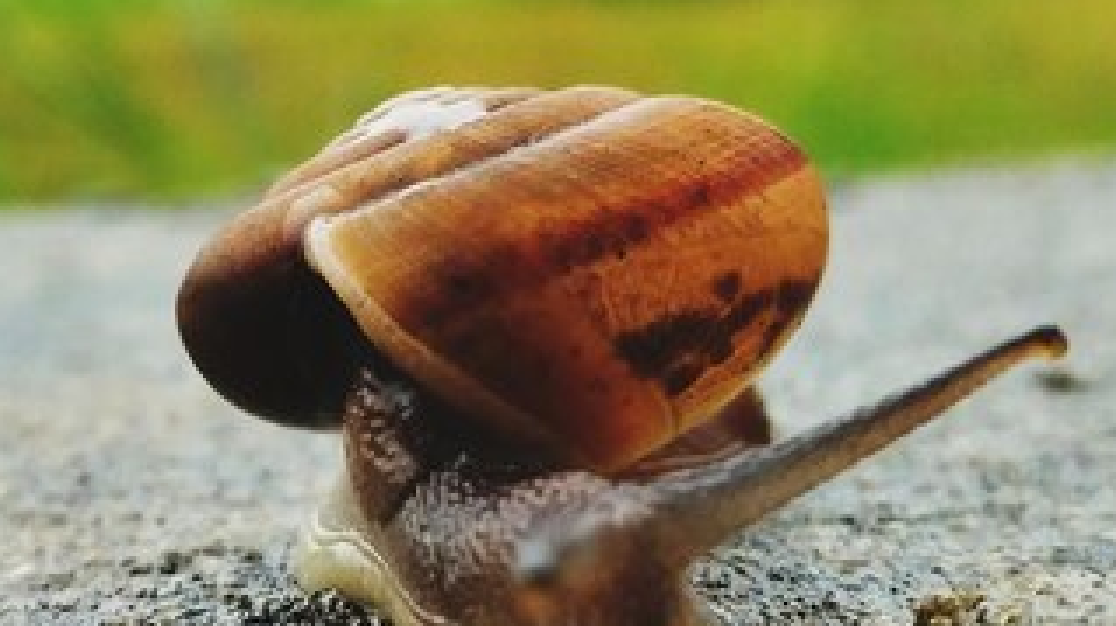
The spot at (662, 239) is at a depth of 155 mm.
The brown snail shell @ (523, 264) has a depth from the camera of 151 mm.
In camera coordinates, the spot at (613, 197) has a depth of 154 mm.
